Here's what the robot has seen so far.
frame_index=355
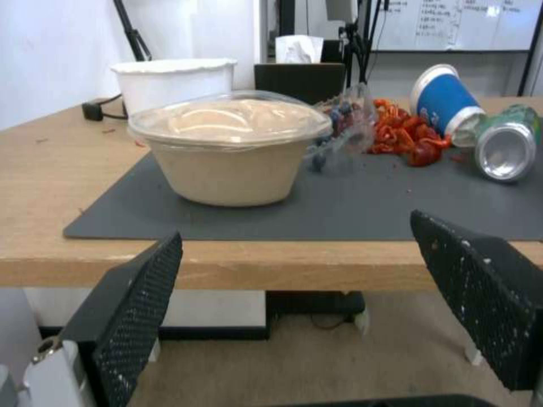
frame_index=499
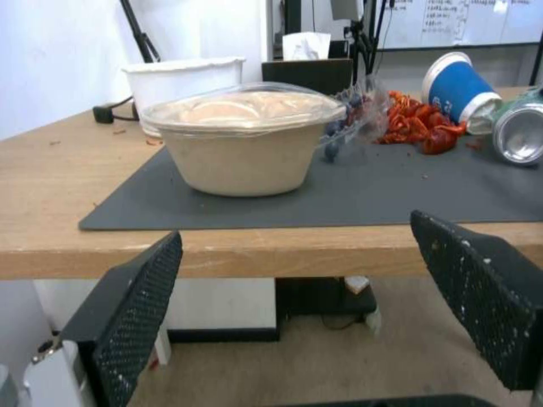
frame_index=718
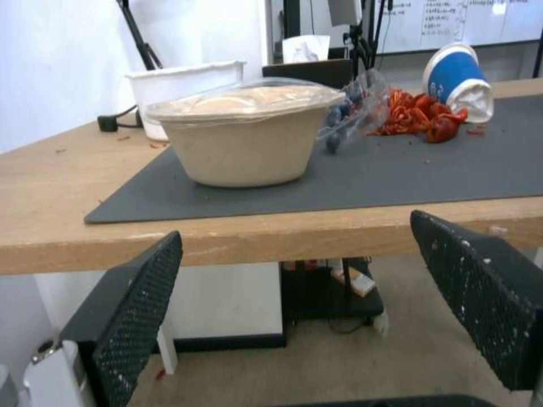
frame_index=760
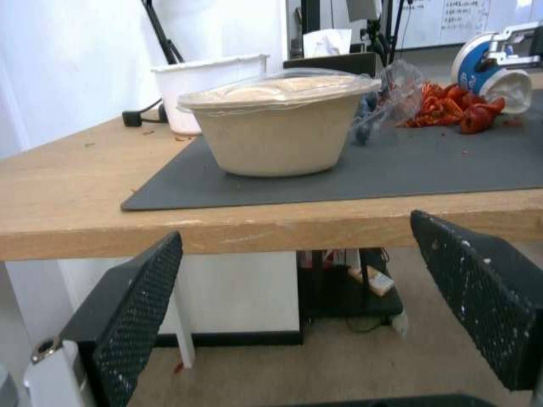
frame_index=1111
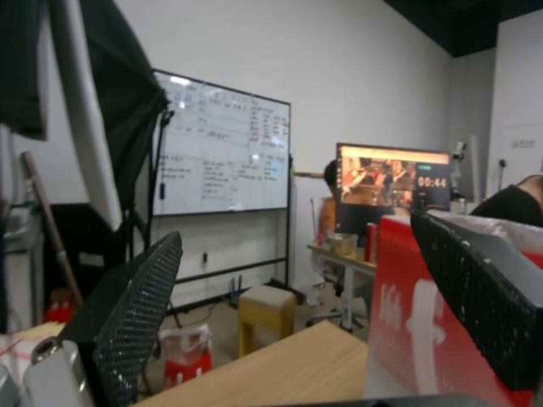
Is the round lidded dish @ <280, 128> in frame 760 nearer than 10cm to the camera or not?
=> No
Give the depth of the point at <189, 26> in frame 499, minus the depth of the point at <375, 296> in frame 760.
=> -41.7cm
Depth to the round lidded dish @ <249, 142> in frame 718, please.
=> Approx. 25.1cm
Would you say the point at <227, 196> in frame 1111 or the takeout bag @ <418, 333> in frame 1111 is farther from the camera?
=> The point at <227, 196> in frame 1111
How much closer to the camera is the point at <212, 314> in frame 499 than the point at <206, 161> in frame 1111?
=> 124.5cm
